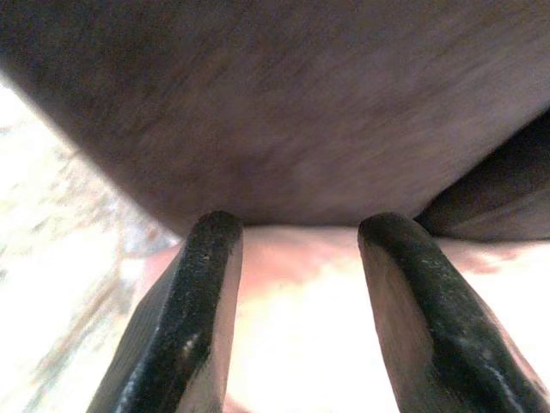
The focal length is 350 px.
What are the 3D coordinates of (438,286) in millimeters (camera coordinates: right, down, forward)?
(29, 15, 63)

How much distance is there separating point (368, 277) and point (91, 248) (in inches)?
19.17

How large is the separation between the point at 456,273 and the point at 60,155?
1.970 feet

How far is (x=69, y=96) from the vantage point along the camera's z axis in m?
0.103

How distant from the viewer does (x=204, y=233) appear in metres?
0.081

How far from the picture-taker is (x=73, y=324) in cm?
45.0

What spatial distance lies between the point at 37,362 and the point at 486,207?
1.723 feet

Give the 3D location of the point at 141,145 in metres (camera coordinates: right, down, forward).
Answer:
(-0.052, -0.021, 0.127)

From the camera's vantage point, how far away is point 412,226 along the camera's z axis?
0.085m

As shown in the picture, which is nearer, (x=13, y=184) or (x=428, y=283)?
(x=428, y=283)

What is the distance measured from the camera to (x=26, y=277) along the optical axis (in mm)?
463

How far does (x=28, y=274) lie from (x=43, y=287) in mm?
28

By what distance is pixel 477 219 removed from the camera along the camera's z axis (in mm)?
241

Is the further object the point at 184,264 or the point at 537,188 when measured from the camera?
the point at 537,188

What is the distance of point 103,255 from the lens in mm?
484

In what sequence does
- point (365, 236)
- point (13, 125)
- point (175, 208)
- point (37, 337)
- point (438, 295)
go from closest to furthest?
point (438, 295), point (365, 236), point (175, 208), point (37, 337), point (13, 125)

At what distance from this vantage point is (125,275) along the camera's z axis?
479 mm
